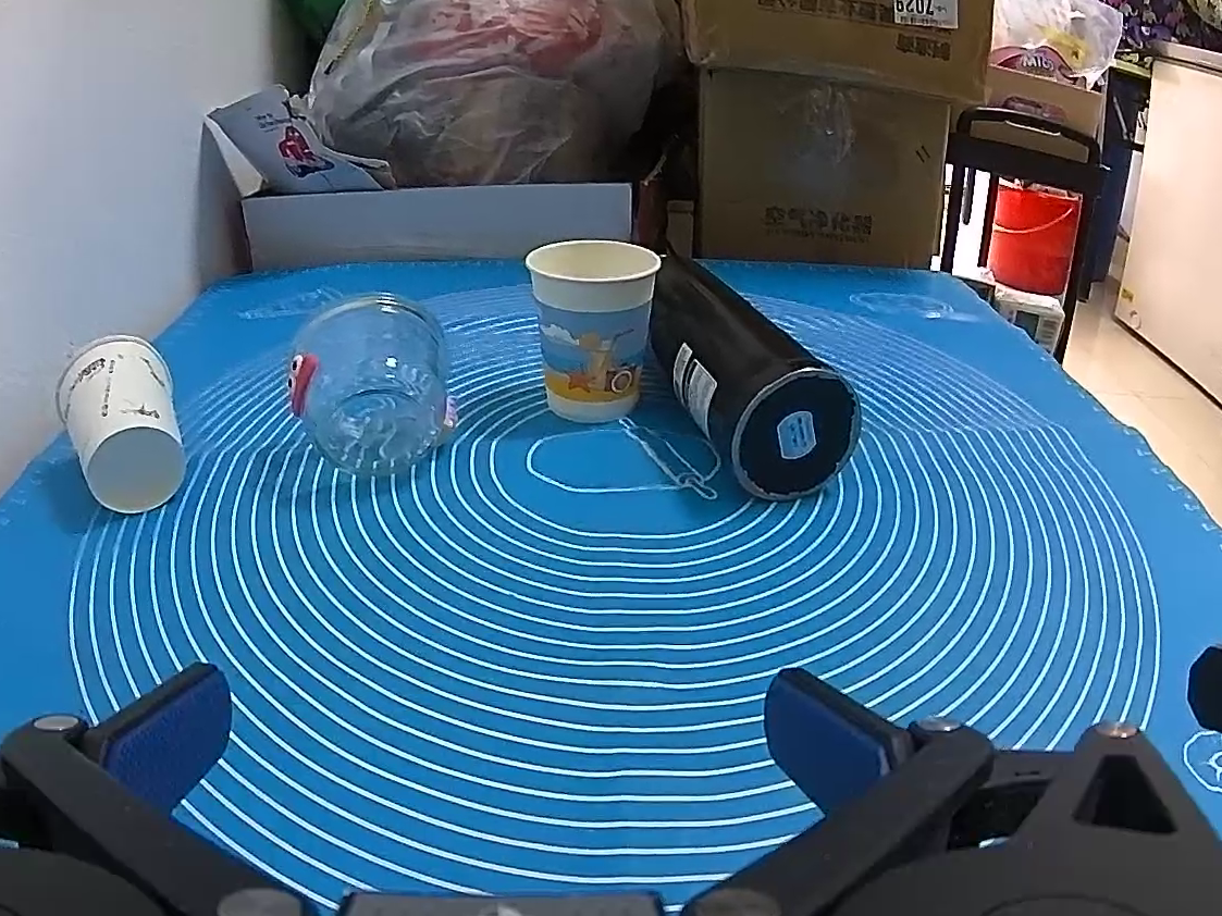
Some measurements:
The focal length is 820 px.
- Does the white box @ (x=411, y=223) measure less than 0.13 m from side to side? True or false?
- True.
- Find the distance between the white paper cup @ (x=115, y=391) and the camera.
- Looks like 0.367 m.
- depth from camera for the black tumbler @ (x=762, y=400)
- About 0.339 m from the camera.
